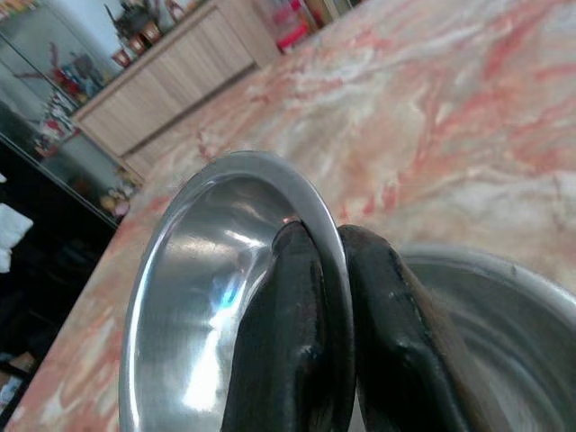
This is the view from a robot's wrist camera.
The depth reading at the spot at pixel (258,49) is 96.6 cm.
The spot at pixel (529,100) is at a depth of 27.6 cm.
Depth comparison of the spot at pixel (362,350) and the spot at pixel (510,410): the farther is the spot at pixel (510,410).
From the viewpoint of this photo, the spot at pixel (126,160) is 116.0 cm away.
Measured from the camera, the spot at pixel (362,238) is 8.2 cm away.
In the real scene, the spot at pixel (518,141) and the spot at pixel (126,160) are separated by 113.9 cm, point to point.
